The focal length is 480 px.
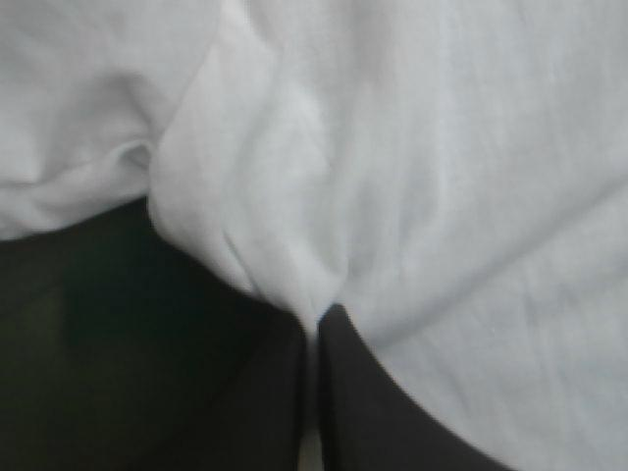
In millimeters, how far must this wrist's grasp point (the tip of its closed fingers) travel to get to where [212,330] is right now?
26

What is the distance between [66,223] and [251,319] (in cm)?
4.6

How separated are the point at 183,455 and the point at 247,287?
0.052 meters

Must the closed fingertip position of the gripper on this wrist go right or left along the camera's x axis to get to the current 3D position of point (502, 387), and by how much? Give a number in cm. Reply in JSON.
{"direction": "right", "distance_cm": 4.9}

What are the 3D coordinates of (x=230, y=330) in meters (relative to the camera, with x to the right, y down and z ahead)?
(-0.018, 0.028, 0.113)

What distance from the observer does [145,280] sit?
109 mm

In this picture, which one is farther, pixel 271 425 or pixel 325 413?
pixel 325 413

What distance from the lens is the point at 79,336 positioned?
0.108m

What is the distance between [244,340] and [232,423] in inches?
1.76

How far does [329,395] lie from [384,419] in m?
0.016

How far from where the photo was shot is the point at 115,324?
109 mm

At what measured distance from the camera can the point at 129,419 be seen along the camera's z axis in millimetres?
112

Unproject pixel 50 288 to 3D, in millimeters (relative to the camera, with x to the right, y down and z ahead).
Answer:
(-56, 17, 107)

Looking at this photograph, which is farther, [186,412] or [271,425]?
[186,412]

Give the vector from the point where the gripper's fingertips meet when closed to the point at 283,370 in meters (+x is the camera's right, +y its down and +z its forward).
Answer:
(-0.006, -0.004, -0.035)

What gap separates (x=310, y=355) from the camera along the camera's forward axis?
0.353 ft

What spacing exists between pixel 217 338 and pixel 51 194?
0.048 meters

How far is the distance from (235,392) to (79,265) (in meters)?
0.051

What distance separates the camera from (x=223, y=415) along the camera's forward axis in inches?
2.81

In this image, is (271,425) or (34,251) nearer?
(271,425)

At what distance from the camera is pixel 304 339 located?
10.1 centimetres

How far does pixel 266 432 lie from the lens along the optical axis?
2.64 inches

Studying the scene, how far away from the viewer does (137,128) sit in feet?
0.362

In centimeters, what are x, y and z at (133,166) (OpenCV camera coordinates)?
(-4.0, -1.0, 11.0)
